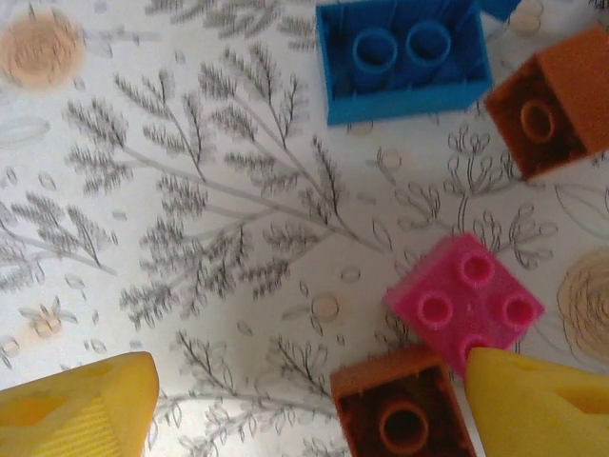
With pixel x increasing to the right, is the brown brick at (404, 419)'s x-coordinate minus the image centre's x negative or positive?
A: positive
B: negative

A

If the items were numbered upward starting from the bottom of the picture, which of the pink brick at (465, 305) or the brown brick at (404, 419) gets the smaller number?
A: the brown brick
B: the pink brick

A

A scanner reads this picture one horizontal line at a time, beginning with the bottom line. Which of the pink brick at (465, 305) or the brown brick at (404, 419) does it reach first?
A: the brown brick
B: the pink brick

A

